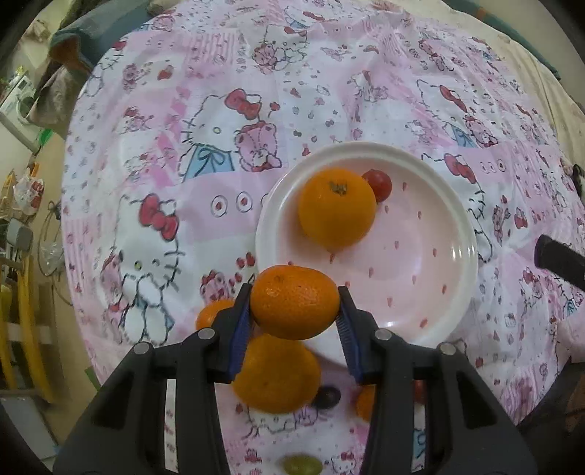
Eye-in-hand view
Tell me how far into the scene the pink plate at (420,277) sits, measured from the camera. That's 7.2in.
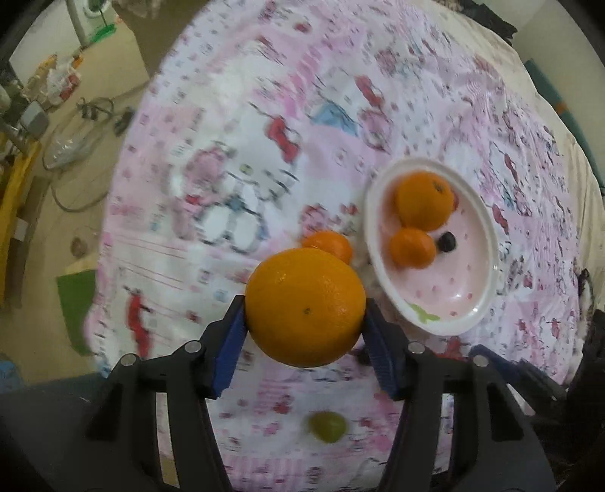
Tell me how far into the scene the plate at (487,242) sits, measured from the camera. That's 9.1in.
